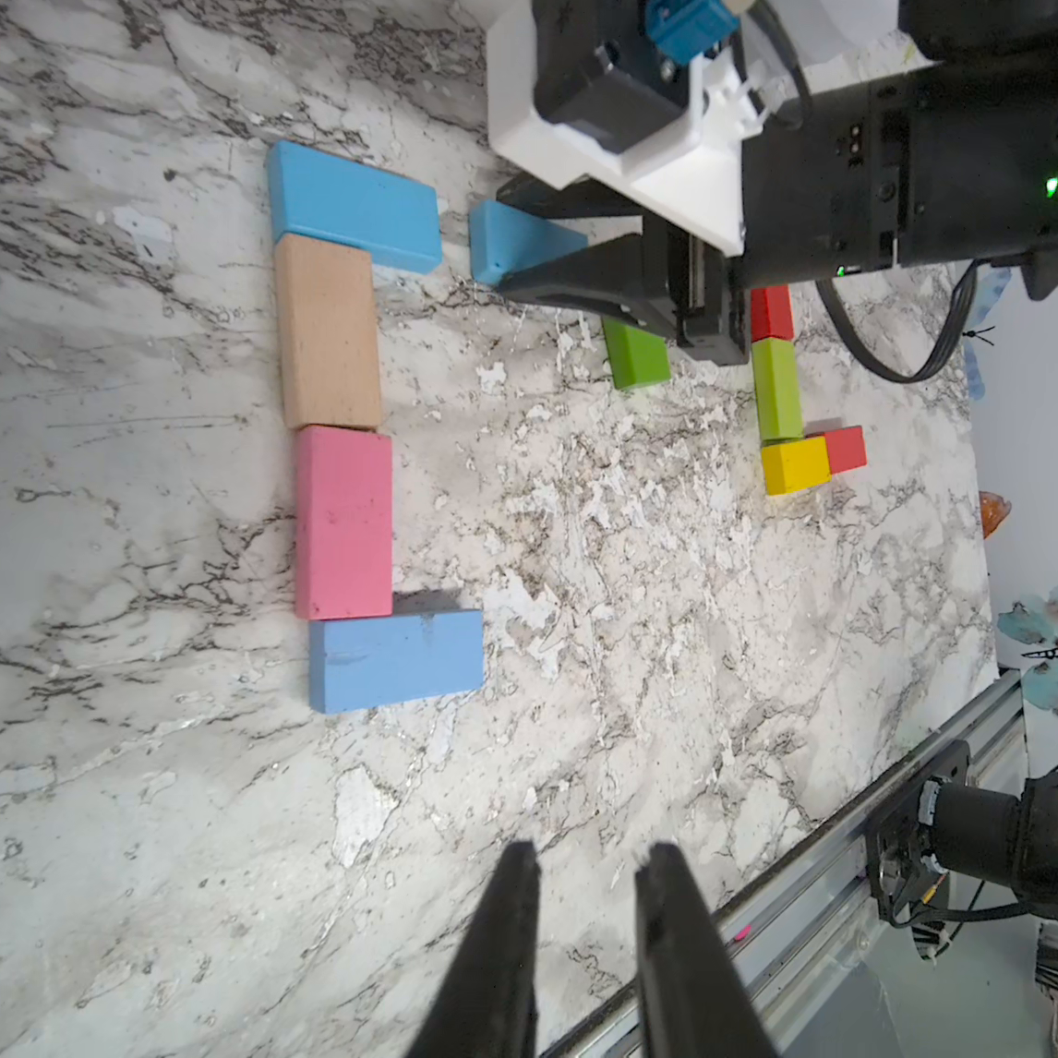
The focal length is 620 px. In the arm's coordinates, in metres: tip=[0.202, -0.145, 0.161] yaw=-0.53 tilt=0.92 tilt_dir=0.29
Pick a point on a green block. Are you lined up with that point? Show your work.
Green block: at (771, 355)
Spot straight below the gripper: (281, 734)
Offset right in the image: about 0.275 m
Offset up in the image: about 0.190 m
Image right, in the arm's axes = (cos(yaw), sin(yaw)) = (cos(-0.53), sin(-0.53)) = (0.863, -0.506)
Image up, in the arm's axes = (-sin(yaw), cos(yaw)) = (0.506, 0.863)
Move = offset right * image right + offset up * image up = 0.275 * (0.863, -0.506) + 0.190 * (0.506, 0.863) = (0.333, 0.025) m
Goal = tip + move = (0.202, -0.145) + (0.333, 0.025) = (0.535, -0.120) m
Distance to move = sqrt(0.333^2 + 0.025^2) = 0.334 m
Lined up (within 0.02 m)? 0.334 >= 0.02, so no
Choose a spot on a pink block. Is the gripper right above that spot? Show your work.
Pink block: at (340, 460)
Spot straight below the gripper: (281, 734)
Offset right in the image: about 0.007 m
Offset up in the image: about 0.085 m
Image right, in the arm's axes = (cos(yaw), sin(yaw)) = (cos(-0.53), sin(-0.53)) = (0.863, -0.506)
Image up, in the arm's axes = (-sin(yaw), cos(yaw)) = (0.506, 0.863)
Move = offset right * image right + offset up * image up = 0.007 * (0.863, -0.506) + 0.085 * (0.506, 0.863) = (0.049, 0.070) m
Goal = tip + move = (0.202, -0.145) + (0.049, 0.070) = (0.251, -0.075) m
Distance to move = sqrt(0.049^2 + 0.070^2) = 0.085 m
Lined up (within 0.02 m)? 0.085 >= 0.02, so no
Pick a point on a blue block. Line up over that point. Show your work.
Blue block: at (346, 201)
Spot straight below the gripper: (281, 734)
Offset right in the image: about 0.004 m
Offset up in the image: about 0.173 m
Image right, in the arm's axes = (cos(yaw), sin(yaw)) = (cos(-0.53), sin(-0.53)) = (0.863, -0.506)
Image up, in the arm's axes = (-sin(yaw), cos(yaw)) = (0.506, 0.863)
Move = offset right * image right + offset up * image up = 0.004 * (0.863, -0.506) + 0.173 * (0.506, 0.863) = (0.091, 0.147) m
Goal = tip + move = (0.202, -0.145) + (0.091, 0.147) = (0.293, 0.002) m
Distance to move = sqrt(0.091^2 + 0.147^2) = 0.173 m
Lined up to begin with (within 0.02 m)? 0.173 >= 0.02, so no
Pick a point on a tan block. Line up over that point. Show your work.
Tan block: at (328, 317)
Spot straight below the gripper: (281, 734)
Offset right in the image: about 0.001 m
Offset up in the image: about 0.131 m
Image right, in the arm's axes = (cos(yaw), sin(yaw)) = (cos(-0.53), sin(-0.53)) = (0.863, -0.506)
Image up, in the arm's axes = (-sin(yaw), cos(yaw)) = (0.506, 0.863)
Move = offset right * image right + offset up * image up = 0.001 * (0.863, -0.506) + 0.131 * (0.506, 0.863) = (0.067, 0.113) m
Goal = tip + move = (0.202, -0.145) + (0.067, 0.113) = (0.269, -0.032) m
Distance to move = sqrt(0.067^2 + 0.113^2) = 0.131 m
Lined up to begin with (within 0.02 m)? 0.131 >= 0.02, so no
